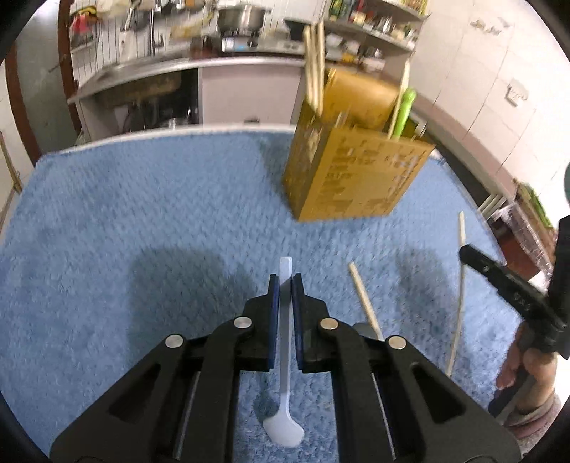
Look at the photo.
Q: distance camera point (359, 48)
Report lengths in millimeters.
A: 1276
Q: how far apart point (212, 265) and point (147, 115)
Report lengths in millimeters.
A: 1258
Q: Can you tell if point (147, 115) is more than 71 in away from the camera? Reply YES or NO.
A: NO
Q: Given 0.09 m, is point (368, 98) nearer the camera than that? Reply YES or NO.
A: NO
